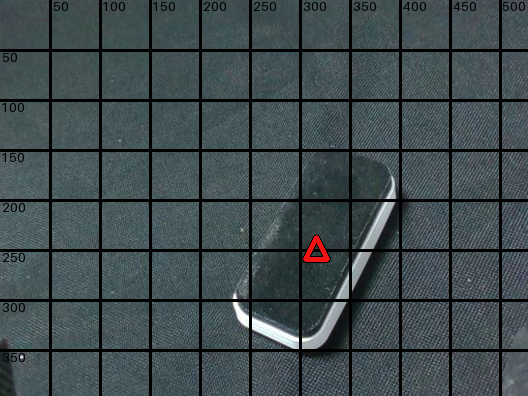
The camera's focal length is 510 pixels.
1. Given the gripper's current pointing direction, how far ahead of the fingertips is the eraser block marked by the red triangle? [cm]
~16.6 cm
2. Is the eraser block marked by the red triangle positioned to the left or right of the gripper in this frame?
right
